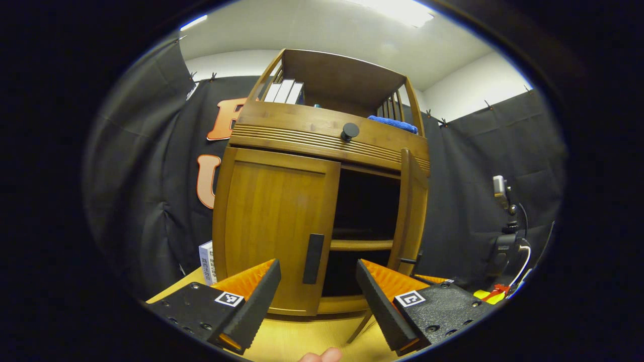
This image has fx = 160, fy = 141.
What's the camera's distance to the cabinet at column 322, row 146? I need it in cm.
around 35.0 centimeters
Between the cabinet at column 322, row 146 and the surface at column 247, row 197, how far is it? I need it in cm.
around 20.7 centimeters
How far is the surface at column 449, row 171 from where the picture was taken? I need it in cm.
around 90.5 centimeters
